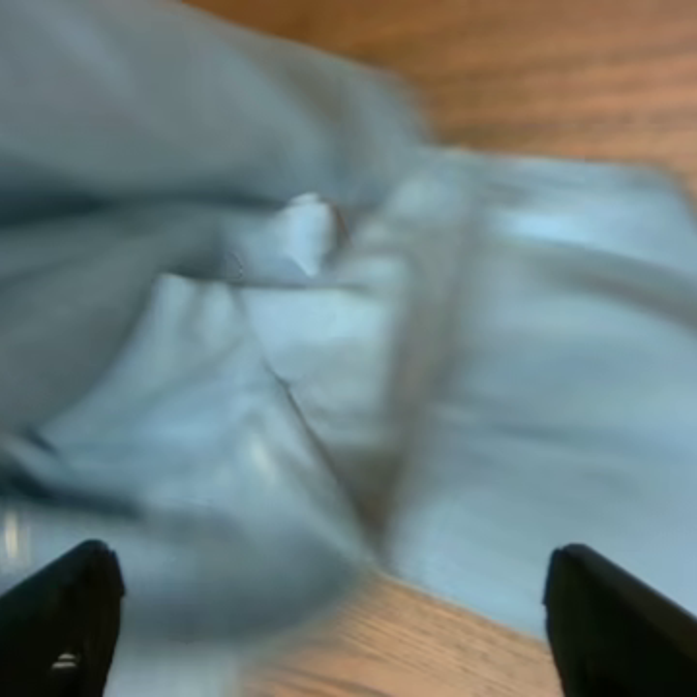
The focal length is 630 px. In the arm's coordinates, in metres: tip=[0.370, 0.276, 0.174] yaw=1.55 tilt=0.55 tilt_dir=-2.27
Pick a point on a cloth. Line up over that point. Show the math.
Cloth: at (368, 293)
Where the gripper would land: (522, 394)
Gap right in the image ≈ -0.065 m
Gap up in the image ≈ 0.040 m
Image right, in the arm's axes = (cos(yaw), sin(yaw)) = (cos(1.55), sin(1.55)) = (0.021, 1.000)
Image up, in the arm's axes = (-sin(yaw), cos(yaw)) = (-1.000, 0.021)
Move = gap right × image right + gap up × image up = -0.065 × (0.021, 1.000) + 0.040 × (-1.000, 0.021) = (-0.041, -0.064) m
New position = tip + move = (0.370, 0.276) + (-0.041, -0.064) = (0.329, 0.212) m
Length of the move = √((-0.041)² + (-0.064)²) = 0.076 m
Already lined up (within 0.02 m)? 0.076 ≥ 0.02, so no
